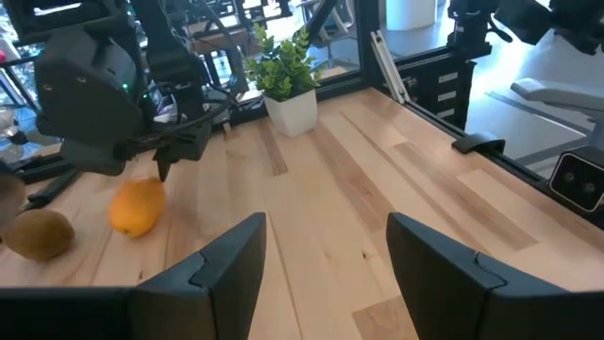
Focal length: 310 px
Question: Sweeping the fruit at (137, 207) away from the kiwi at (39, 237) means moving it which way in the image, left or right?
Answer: right

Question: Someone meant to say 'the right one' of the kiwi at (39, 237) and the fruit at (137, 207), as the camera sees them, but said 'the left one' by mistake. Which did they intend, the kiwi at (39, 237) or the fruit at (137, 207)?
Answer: the fruit

